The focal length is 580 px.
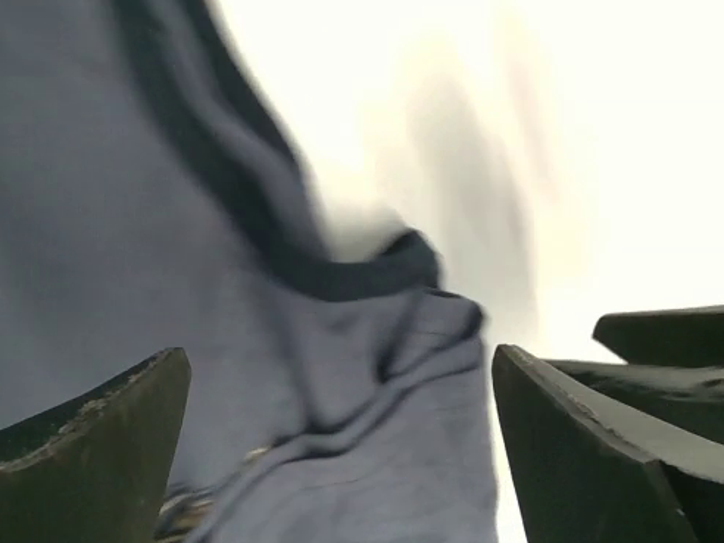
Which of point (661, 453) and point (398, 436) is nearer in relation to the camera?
point (661, 453)

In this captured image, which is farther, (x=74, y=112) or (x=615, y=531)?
(x=74, y=112)

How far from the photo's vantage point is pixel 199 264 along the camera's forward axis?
0.741ft

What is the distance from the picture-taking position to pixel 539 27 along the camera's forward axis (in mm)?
298

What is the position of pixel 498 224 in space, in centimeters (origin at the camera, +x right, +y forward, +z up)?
(6.9, 30.3, 2.5)

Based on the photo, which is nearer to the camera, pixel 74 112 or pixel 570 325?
pixel 74 112

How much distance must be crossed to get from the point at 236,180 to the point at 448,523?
213mm

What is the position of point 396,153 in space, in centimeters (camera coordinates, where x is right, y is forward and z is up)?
(1.5, 26.7, 5.4)

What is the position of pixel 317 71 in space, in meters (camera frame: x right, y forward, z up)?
(-0.019, 0.244, 0.084)

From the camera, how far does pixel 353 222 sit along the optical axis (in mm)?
261

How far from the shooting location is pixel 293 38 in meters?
0.237

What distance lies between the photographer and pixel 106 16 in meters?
0.199

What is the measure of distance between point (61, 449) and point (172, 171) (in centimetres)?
15.1

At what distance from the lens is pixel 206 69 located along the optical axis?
216 millimetres

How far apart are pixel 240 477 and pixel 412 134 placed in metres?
0.171

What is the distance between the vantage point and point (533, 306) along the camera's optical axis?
1.065 ft

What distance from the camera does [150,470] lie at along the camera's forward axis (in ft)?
0.396

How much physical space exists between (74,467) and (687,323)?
231 mm

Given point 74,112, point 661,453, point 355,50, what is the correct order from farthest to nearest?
point 355,50 → point 74,112 → point 661,453

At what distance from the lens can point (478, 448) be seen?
0.315m

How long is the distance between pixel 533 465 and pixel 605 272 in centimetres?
25.6

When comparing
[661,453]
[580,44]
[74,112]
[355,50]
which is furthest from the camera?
[580,44]
